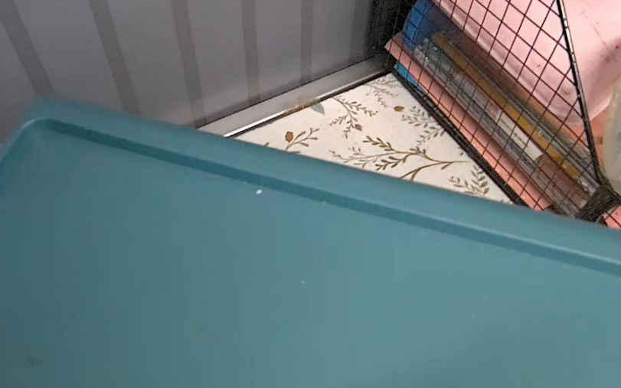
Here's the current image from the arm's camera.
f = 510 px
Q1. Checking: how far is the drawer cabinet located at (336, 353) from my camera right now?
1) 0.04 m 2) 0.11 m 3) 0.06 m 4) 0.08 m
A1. 2) 0.11 m

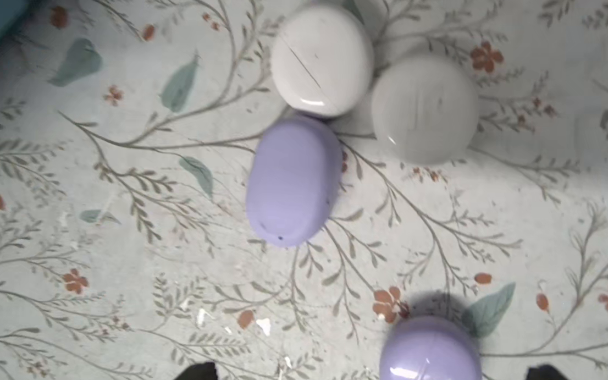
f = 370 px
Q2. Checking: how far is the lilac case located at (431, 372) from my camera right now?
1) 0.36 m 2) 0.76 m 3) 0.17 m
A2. 3) 0.17 m

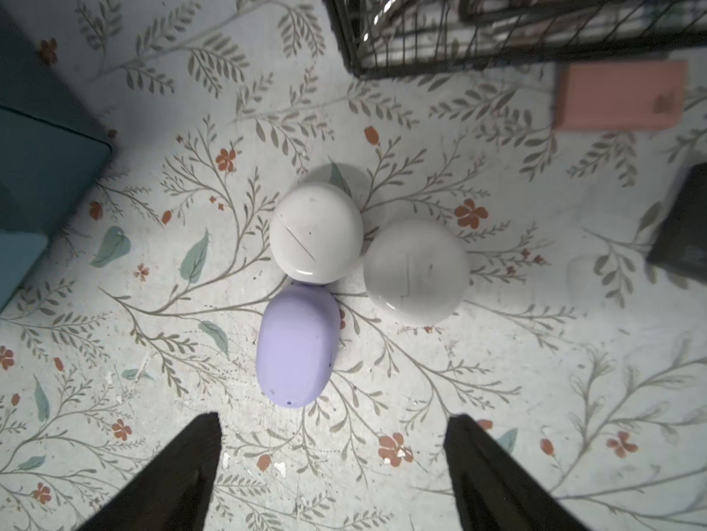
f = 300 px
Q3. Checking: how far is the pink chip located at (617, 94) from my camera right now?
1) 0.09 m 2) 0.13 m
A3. 2) 0.13 m

